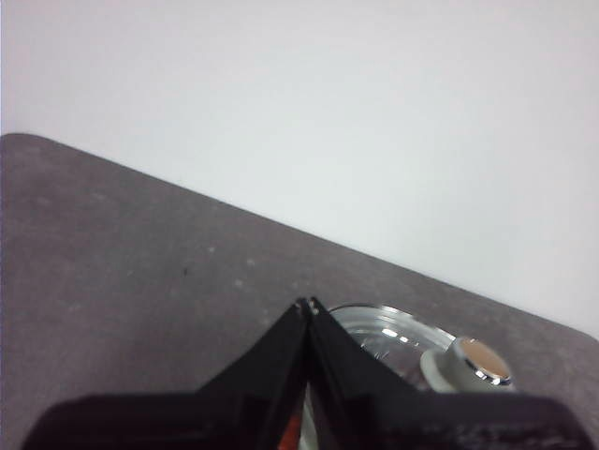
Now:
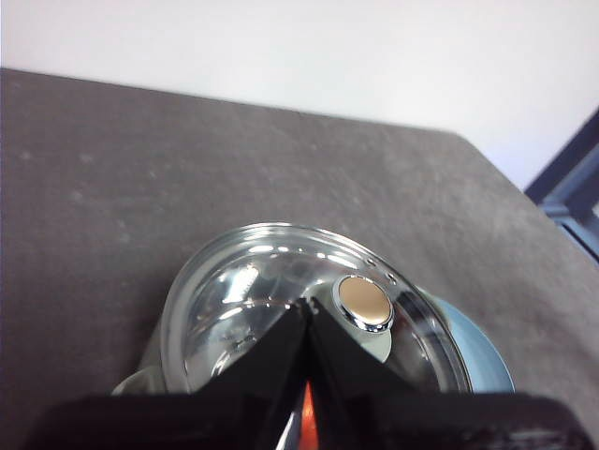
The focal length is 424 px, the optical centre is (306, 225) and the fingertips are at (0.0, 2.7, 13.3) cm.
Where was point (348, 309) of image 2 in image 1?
[472, 362]
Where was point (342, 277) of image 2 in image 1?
[462, 337]
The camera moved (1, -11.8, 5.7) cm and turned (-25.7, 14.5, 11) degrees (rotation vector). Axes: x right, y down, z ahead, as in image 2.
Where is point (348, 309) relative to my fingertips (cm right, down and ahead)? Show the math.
In image 1: (472, 362)
Lens distortion: small
With the camera's turn undone = (472, 362) rotated by (25.7, -14.5, -11) degrees = (357, 144)
Shift in y = 144 - 309 = -165 px
Pixels from centre = 144 - 225 = -81 px
Depth = (focal length · move down - pixels from centre · move ahead) / shift = (424 · (-11.8) - (-81) · 5.7) / (-165) = (-5003.2 - (-461.7)) / (-165) = -4541.5 / (-165) = 27.5 cm
Right of the camera = (x - centre x) · depth / focal length = (348 - 306) · 27.5 / 424 = 2.7 cm
Down from the camera = (y - centre y) · depth / focal length = (309 - 225) · 27.5 / 424 = 5.4 cm
Offset = (right, down, depth) - fingertips = (2.7, 5.4, 27.5) - (0.0, 2.7, 13.3) = (2.7, 2.7, 14.2) cm
Would the fingertips close on that exact spot? no
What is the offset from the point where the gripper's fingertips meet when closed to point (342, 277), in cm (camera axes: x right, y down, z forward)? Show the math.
In image 1: (462, 337)
Lens distortion: small
With the camera's turn undone = (462, 337) rotated by (25.7, -14.5, -11) degrees = (346, 123)
Shift in y = 123 - 277 = -154 px
Pixels from centre = 123 - 225 = -102 px
Depth = (focal length · move down - pixels from centre · move ahead) / shift = (424 · (-11.8) - (-102) · 5.7) / (-154) = (-5003.2 - (-581.4)) / (-154) = -4421.8 / (-154) = 28.7 cm
Right of the camera = (x - centre x) · depth / focal length = (342 - 306) · 28.7 / 424 = 2.4 cm
Down from the camera = (y - centre y) · depth / focal length = (277 - 225) · 28.7 / 424 = 3.5 cm
Offset = (right, down, depth) - fingertips = (2.4, 3.5, 28.7) - (0.0, 2.7, 13.3) = (2.4, 0.8, 15.4) cm
Would the fingertips close on that exact spot? no
